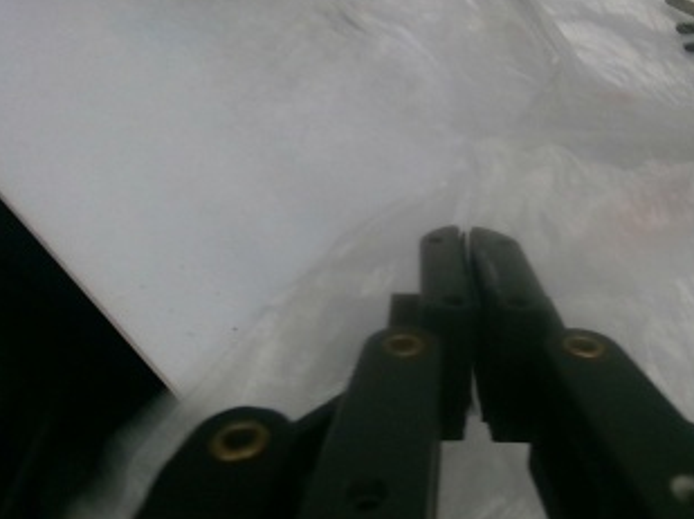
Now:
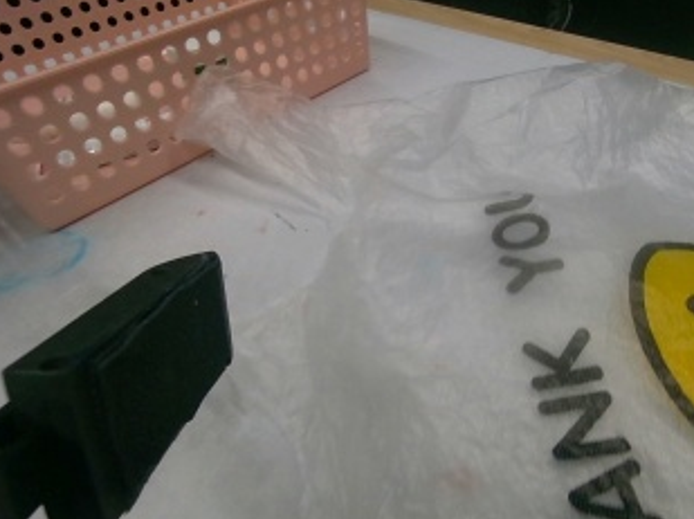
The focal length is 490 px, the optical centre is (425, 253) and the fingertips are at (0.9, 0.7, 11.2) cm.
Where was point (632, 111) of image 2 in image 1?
out of view
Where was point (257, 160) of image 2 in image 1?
out of view
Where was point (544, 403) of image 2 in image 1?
[690, 44]
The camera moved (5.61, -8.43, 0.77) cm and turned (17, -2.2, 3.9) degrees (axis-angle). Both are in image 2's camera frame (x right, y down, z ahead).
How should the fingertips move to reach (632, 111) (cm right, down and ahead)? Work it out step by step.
Same point in image 1: out of view, so can't triangulate
Estimated depth ≈ 30.3 cm
Right of the camera ≈ 12.9 cm
Down from the camera ≈ -8.9 cm
Offset = (right, down, depth) − fingertips = (12.9, -8.9, 30.3) − (0.9, 0.7, 11.2) = (12.0, -9.6, 19.1) cm
Is that point where the fingertips would close? no
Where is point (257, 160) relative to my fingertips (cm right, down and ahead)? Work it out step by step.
Same point in image 1: out of view, so can't triangulate
Estimated depth ≈ 30.0 cm
Right of the camera = (x − centre x) × depth ÷ focal length = (257 − 425) × 30.0 ÷ 490 = -10.3 cm
Down from the camera = (y − centre y) × depth ÷ focal length = (160 − 253) × 30.0 ÷ 490 = -5.7 cm
Offset = (right, down, depth) − fingertips = (-10.3, -5.7, 30.0) − (0.9, 0.7, 11.2) = (-11.2, -6.4, 18.8) cm
Is that point where the fingertips would close? no
